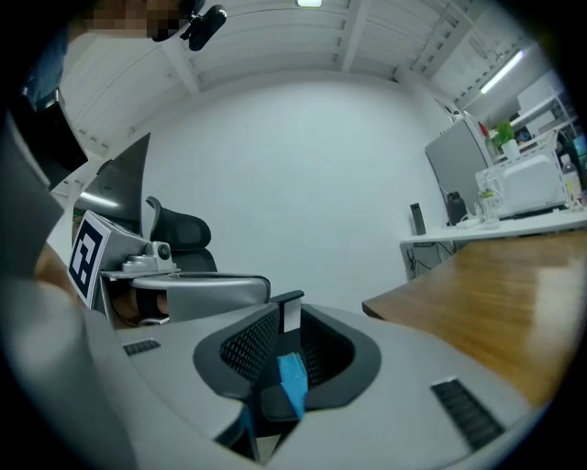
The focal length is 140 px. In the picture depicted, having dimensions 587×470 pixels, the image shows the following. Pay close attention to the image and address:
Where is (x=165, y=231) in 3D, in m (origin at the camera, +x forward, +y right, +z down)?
(0.410, -0.474, -0.008)

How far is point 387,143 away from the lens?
34.64 inches

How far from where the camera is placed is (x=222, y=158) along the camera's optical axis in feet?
2.812

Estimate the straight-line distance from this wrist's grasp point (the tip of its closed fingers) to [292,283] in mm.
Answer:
728

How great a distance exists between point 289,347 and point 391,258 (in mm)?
819

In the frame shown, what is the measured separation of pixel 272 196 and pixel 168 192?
2.777 ft

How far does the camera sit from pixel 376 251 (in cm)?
81.5

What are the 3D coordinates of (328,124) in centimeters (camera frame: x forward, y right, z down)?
(88.6, 28.4, -84.9)

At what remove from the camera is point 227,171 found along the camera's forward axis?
0.849 metres

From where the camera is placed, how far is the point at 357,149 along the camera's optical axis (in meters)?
0.870

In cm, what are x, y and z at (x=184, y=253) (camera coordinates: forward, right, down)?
(50.1, -46.0, 8.5)

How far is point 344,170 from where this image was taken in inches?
33.64

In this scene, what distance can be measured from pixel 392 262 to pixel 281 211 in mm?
816

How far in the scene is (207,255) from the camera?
2.020 feet

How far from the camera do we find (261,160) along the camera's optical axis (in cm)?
85.7

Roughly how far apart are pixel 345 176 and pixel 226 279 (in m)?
0.952

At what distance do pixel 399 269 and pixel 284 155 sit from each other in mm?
1116

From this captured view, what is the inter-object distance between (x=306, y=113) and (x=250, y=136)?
0.488m

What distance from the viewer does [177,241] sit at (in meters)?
0.448

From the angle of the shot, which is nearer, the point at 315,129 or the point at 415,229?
the point at 415,229

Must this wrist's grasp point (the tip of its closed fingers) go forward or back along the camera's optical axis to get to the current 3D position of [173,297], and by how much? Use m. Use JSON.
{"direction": "back", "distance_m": 0.034}

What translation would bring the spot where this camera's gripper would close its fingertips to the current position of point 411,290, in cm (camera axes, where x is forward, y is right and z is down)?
(15.3, 29.6, 8.5)

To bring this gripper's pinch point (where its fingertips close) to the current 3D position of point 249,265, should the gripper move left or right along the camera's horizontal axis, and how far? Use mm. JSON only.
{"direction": "left", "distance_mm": 253}

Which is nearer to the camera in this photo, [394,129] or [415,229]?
[415,229]

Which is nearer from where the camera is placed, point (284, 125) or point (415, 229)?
point (415, 229)
